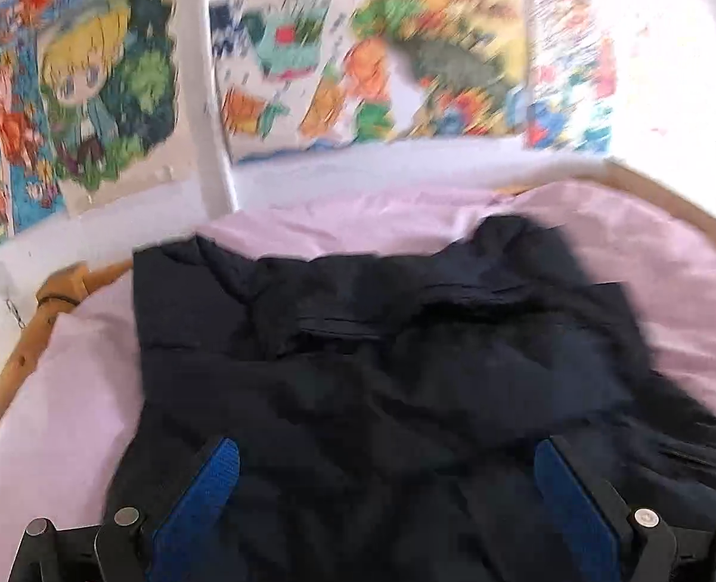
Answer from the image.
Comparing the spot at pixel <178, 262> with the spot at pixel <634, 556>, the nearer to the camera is the spot at pixel <634, 556>.
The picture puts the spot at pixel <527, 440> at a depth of 19.5 cm.
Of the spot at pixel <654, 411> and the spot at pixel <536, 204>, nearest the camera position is the spot at pixel <654, 411>.
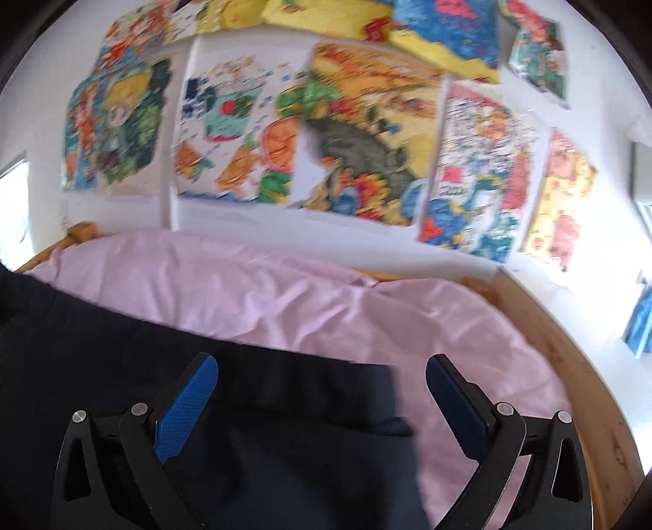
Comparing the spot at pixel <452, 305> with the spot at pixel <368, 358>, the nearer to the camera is the spot at pixel <368, 358>.
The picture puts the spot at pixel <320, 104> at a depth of 36.3 cm.
